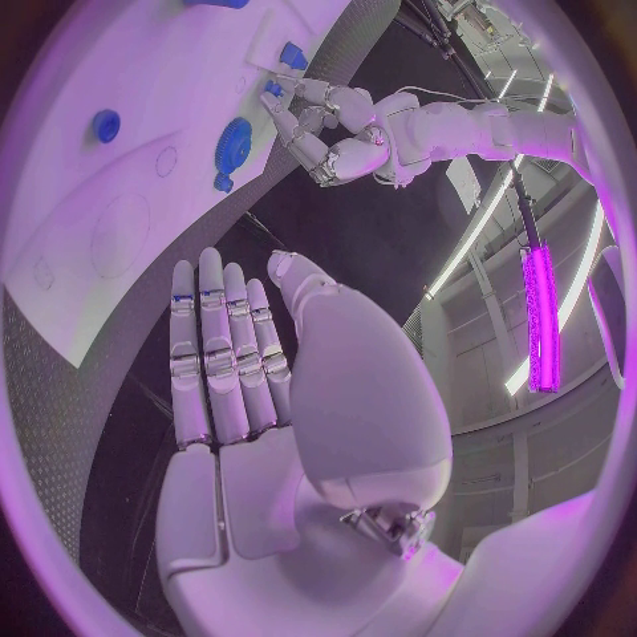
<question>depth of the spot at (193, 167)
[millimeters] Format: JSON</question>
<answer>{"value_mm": 133}</answer>
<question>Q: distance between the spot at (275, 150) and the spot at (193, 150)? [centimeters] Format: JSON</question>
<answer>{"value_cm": 23.8}</answer>
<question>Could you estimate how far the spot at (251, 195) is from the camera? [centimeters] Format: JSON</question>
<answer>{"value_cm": 33.6}</answer>
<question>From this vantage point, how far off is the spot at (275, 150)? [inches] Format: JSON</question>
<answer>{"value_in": 11.9}</answer>
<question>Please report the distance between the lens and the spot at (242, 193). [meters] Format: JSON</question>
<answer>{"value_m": 0.287}</answer>
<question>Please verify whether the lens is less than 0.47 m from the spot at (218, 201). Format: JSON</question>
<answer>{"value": true}</answer>
